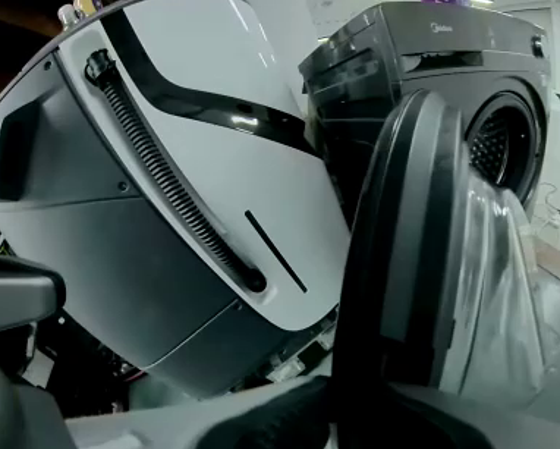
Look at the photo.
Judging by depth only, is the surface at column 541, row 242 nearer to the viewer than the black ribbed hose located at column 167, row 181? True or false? false
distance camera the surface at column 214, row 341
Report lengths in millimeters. 467 millimetres or so.
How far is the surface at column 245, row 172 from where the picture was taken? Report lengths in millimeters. Roughly 415 millimetres.
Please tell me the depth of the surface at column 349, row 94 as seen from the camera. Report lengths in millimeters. 472 millimetres, roughly.
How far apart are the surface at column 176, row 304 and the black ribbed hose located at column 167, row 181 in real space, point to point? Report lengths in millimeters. Approximately 225 millimetres.
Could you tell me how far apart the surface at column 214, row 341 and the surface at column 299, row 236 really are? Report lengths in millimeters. approx 302 millimetres
